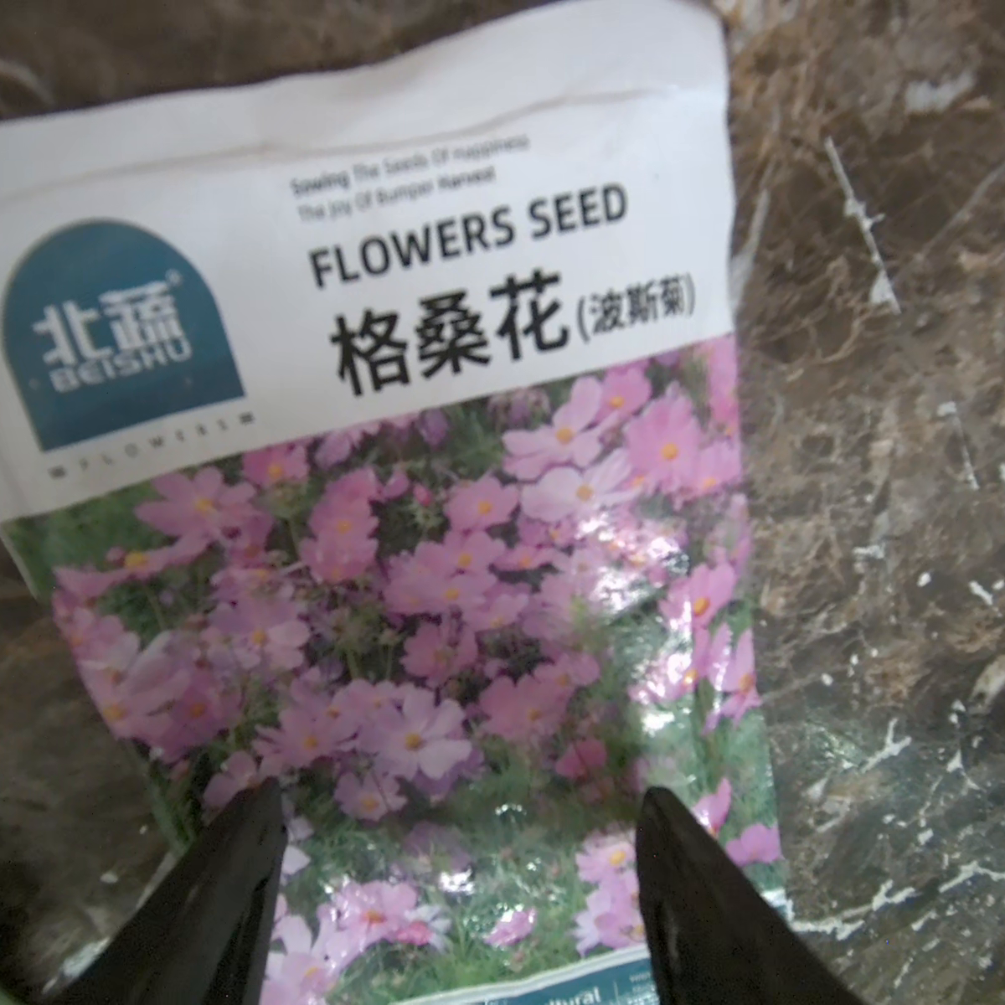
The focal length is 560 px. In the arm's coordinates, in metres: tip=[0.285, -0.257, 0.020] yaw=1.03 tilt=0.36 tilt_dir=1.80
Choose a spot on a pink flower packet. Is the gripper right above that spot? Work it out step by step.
Pink flower packet: pixel (394, 522)
Going straight down, the gripper lands at: (447, 809)
Offset right in the picture ≈ -0.008 m
Offset up in the picture ≈ 0.049 m
Picture right, in the arm's axes = (cos(yaw), sin(yaw)) = (cos(1.03), sin(1.03)) = (0.515, 0.857)
Picture up, in the arm's axes = (-sin(yaw), cos(yaw)) = (-0.857, 0.515)
Move = offset right · picture right + offset up · picture up = -0.008 · (0.515, 0.857) + 0.049 · (-0.857, 0.515) = (-0.046, 0.018) m
Target = tip + move = (0.285, -0.257) + (-0.046, 0.018) = (0.239, -0.239) m
Length of the move = √((-0.046)² + 0.018²) = 0.049 m
Lined up (within 0.02 m)? 0.049 ≥ 0.02, so no
